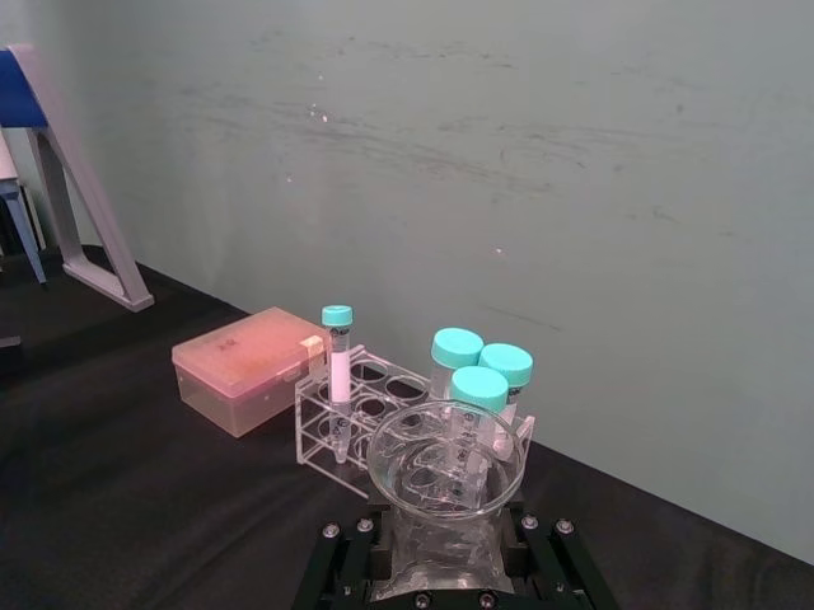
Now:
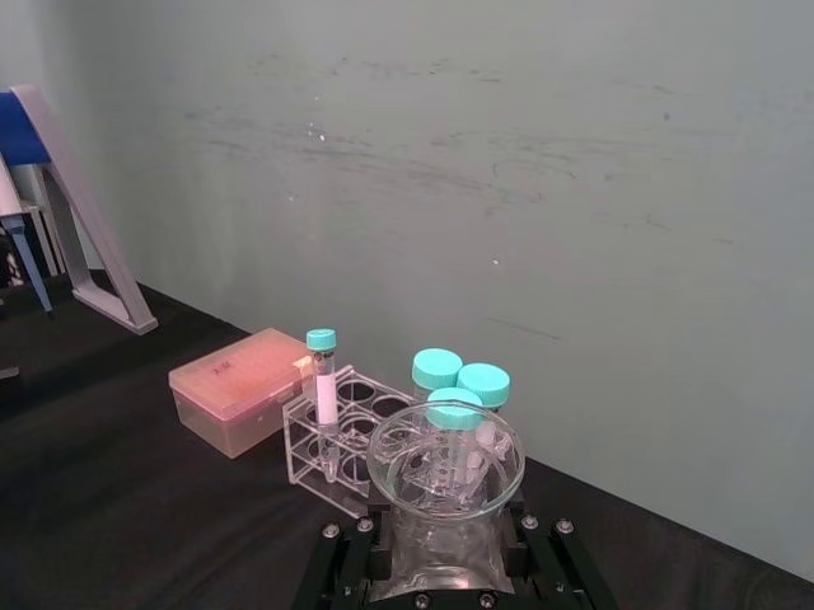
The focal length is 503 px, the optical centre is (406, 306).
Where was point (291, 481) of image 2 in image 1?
[300, 460]
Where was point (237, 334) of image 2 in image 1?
[237, 314]
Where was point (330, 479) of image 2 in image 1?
[339, 459]
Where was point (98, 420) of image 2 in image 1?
[95, 395]
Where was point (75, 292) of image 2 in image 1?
[66, 267]
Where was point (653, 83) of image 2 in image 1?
[667, 74]
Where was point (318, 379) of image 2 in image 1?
[333, 356]
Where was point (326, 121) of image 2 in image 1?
[330, 101]
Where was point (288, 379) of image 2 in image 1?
[295, 358]
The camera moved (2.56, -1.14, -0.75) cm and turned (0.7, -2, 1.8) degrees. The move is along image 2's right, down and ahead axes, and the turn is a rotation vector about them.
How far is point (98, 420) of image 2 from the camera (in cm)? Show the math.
Match in image 1: (95, 395)
Lens distortion: small
With the camera's turn undone = (95, 395) rotated by (-0.7, 2, -1.8) degrees = (121, 409)
Parallax in x = 121 − 98 = 23 px
Pixels from centre = 121 − 406 = -285 px
Depth = (focal length × move right − pixels from centre × move ahead) ÷ parallax = (503 × 2.56 − (-285) × (-0.75)) ÷ 23 = (1287.68 − 213.75) ÷ 23 = 1073.93 ÷ 23 = 46.7 cm
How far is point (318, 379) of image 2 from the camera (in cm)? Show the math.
Match in image 1: (333, 356)
Lens distortion: small
With the camera's turn undone = (333, 356) rotated by (-0.7, 2, -1.8) degrees = (352, 364)
Parallax in x = 352 − 318 = 34 px
Pixels from centre = 352 − 406 = -54 px
Depth = (focal length × move right − pixels from centre × move ahead) ÷ parallax = (503 × 2.56 − (-54) × (-0.75)) ÷ 34 = (1287.68 − 40.5) ÷ 34 = 1247.18 ÷ 34 = 36.7 cm
